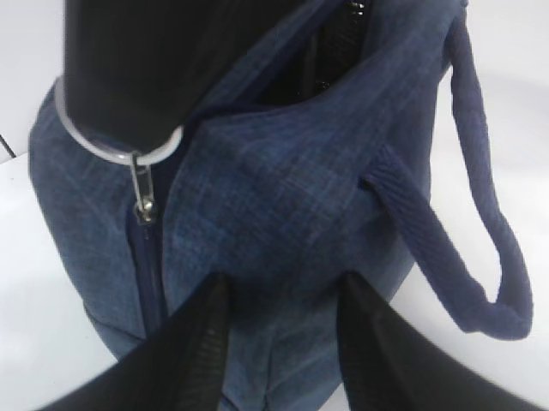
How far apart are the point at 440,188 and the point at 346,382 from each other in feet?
0.94

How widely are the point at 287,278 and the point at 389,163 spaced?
4.0cm

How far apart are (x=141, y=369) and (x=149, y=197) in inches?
2.07

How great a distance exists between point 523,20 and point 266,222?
1.991 ft

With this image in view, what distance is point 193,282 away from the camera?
11.9 cm

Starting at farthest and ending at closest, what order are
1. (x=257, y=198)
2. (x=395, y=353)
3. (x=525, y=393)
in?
(x=525, y=393), (x=257, y=198), (x=395, y=353)

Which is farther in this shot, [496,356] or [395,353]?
[496,356]

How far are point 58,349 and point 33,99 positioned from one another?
25.5 centimetres

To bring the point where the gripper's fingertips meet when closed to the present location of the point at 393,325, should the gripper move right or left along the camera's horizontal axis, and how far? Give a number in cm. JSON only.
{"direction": "right", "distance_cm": 2.3}

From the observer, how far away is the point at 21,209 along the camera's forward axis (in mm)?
397

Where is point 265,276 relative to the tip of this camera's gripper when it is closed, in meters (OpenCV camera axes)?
(-0.005, -0.010, -0.013)

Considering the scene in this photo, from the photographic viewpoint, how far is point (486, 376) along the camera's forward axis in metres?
0.26

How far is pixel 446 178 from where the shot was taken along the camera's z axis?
369 millimetres

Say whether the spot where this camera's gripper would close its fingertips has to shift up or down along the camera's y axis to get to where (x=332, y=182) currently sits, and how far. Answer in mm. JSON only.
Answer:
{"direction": "up", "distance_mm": 34}

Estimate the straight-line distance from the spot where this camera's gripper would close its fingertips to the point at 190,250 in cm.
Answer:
3.0

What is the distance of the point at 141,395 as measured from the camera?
6.4 cm

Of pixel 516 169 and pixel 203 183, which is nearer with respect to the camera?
pixel 203 183

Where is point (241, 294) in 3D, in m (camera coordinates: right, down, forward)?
(-0.009, 0.028, 0.113)

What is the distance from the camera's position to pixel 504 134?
0.41 m

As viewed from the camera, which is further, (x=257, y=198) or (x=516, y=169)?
(x=516, y=169)

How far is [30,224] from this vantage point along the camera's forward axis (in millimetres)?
383

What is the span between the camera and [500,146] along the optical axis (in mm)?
400

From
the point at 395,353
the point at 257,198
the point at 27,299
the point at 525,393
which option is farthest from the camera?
the point at 27,299

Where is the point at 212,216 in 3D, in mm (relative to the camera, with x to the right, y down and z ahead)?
(-16, 6, 111)

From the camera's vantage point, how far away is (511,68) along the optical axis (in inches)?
19.06

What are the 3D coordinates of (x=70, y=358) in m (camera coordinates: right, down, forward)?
(-0.140, 0.115, 0.293)
